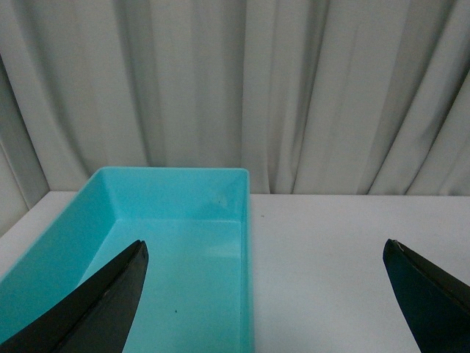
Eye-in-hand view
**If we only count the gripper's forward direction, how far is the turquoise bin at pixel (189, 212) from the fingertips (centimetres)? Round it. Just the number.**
33

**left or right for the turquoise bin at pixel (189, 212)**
left

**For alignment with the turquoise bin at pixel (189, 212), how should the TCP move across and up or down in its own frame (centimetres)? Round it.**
left 8, then down 23

